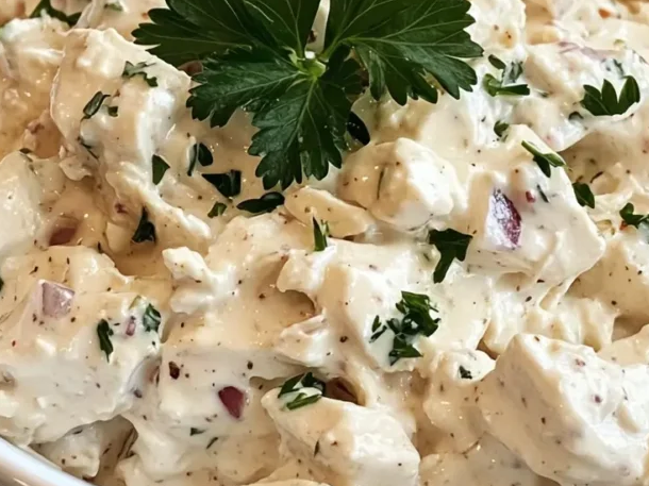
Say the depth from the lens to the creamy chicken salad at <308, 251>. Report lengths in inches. 10.2 inches
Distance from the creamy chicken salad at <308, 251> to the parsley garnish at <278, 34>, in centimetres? 3.4 centimetres
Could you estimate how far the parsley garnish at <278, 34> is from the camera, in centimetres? 26.7 centimetres
